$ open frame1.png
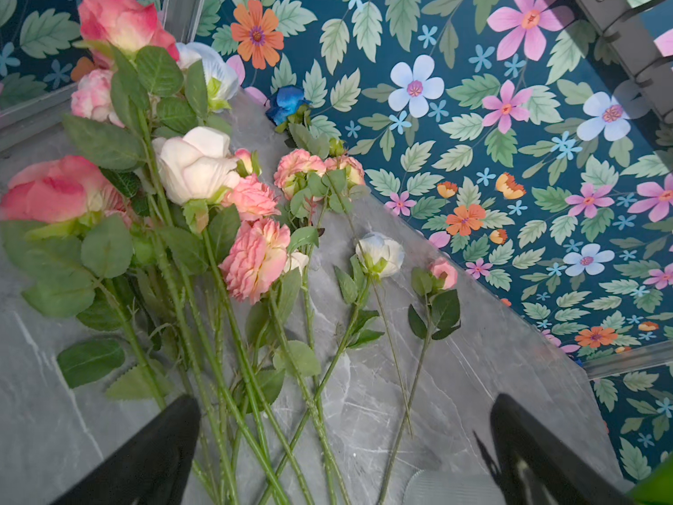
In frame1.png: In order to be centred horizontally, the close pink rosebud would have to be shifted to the right.
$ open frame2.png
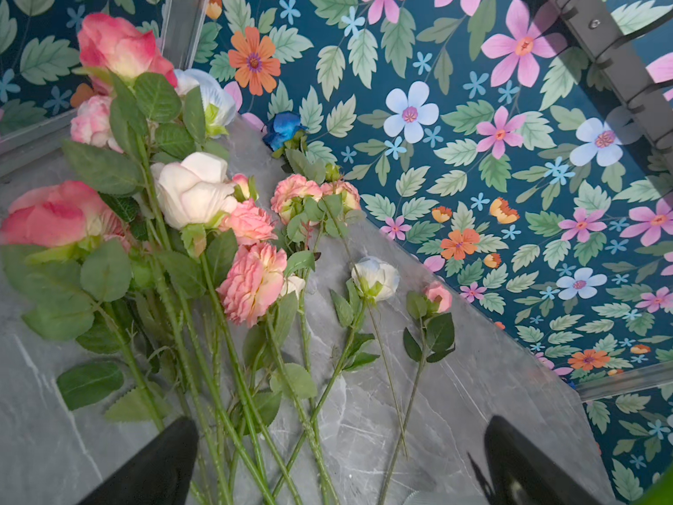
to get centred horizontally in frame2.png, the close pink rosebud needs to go right.
